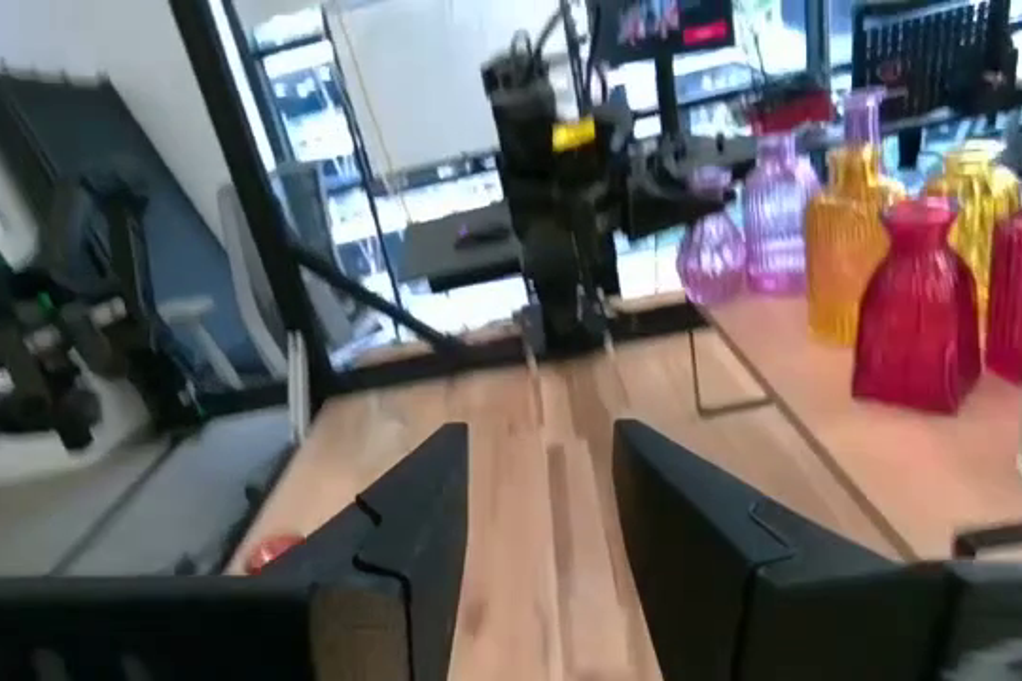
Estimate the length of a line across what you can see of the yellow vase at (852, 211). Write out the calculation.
Actual size ≈ 12.9 cm
Edges: (812, 330), (875, 145)
Size in pixels = √((875 − 812)² + (330 − 145)²) = 195 px
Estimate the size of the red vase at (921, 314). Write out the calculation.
Actual size ≈ 11.3 cm
Edges: (912, 407), (934, 198)
Size in pixels = √((934 − 912)² + (407 − 198)²) = 210 px
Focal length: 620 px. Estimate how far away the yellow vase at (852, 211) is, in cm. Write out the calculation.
Distance = focal length × actual size / size in pixels = 620 × 12.9 / 195 = 41.0 cm
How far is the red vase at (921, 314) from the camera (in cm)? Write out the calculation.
Distance = focal length × actual size / size in pixels = 620 × 11.3 / 210 = 33.4 cm
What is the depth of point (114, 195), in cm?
85.8
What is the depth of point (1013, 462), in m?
0.29
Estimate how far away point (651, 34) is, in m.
1.28
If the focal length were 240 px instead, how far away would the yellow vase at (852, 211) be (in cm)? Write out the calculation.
Distance = focal length × actual size / size in pixels = 240 × 12.9 / 195 = 15.9 cm
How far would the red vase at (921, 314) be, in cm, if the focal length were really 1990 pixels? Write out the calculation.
Distance = focal length × actual size / size in pixels = 1990 × 11.3 / 210 = 107.1 cm
